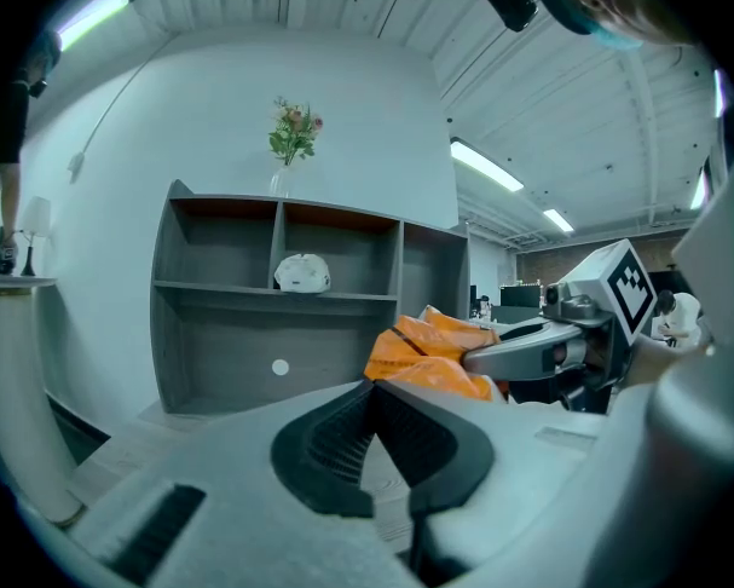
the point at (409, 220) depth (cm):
47.2
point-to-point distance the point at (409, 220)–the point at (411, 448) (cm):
49.6
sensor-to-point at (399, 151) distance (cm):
61.8
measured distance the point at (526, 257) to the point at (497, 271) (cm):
110.8
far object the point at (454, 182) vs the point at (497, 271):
point at (497, 271)
